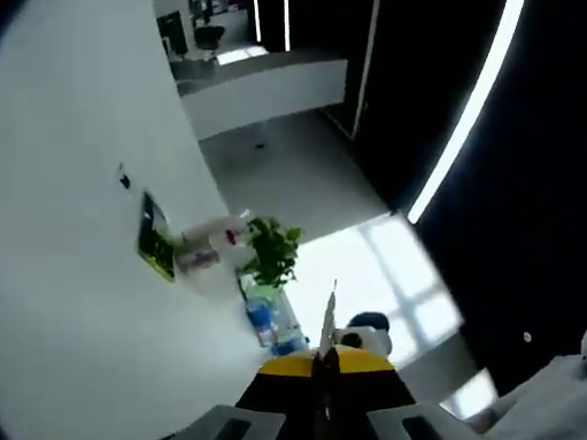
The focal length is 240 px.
**What is the depth value of the green-and-black pack at (155, 240)?**
0.38m

**the camera and the point at (478, 370) less than 3.9m apart? (Y/N)**
Y

**Which is farther out, the point at (285, 201) or the small blue bottle at (262, 317)?**
The point at (285, 201)

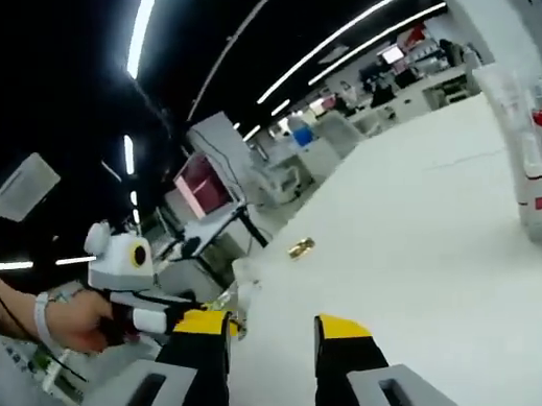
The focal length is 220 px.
**What is the depth value of the point at (362, 223)?**
0.41m

**the camera and the gold sachet at (299, 249) less than 0.9m apart? (Y/N)**
Y

**Which is farther out, the point at (407, 116) or the table at (422, 265)?**
The point at (407, 116)

